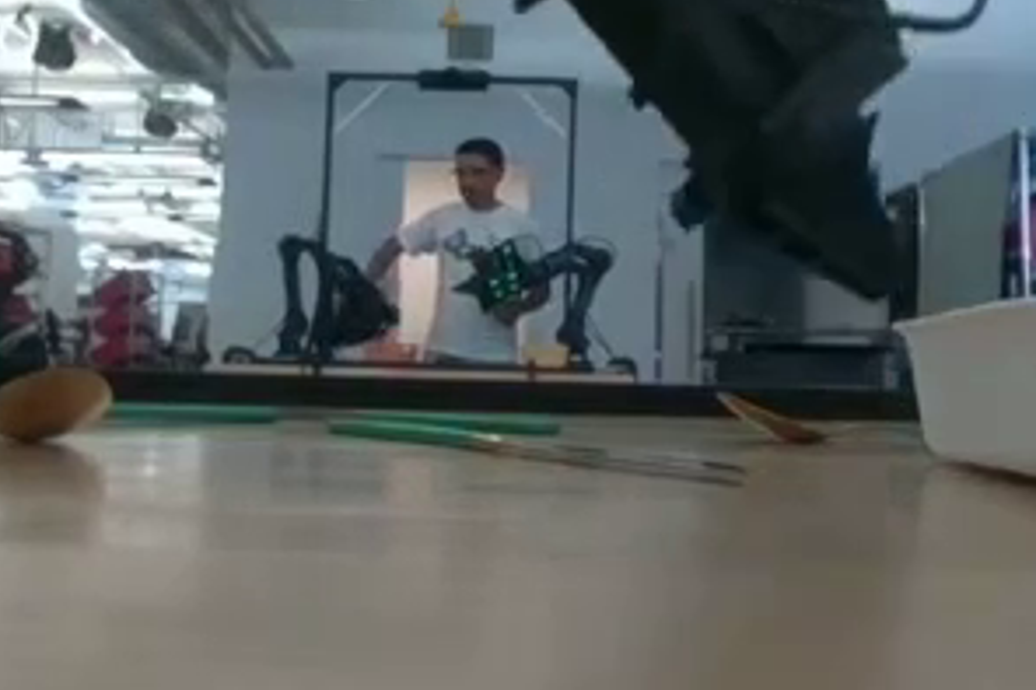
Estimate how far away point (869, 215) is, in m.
0.489
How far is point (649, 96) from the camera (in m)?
0.515
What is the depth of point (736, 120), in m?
0.488
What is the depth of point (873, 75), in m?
0.424
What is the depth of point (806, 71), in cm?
42.2
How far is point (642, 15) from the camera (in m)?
0.493
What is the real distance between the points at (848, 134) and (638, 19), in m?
0.102
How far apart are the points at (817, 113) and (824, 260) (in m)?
0.118
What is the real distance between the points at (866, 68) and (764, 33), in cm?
8.5
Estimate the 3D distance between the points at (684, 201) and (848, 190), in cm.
9.5
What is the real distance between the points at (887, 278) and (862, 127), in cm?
6.8
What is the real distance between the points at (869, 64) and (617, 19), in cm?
12.0
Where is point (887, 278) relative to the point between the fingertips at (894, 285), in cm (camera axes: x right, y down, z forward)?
-0.8, -0.4, -1.6
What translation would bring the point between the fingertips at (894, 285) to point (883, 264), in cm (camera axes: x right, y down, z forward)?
-1.0, -1.0, -1.7
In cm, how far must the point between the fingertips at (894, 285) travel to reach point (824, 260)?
3.2
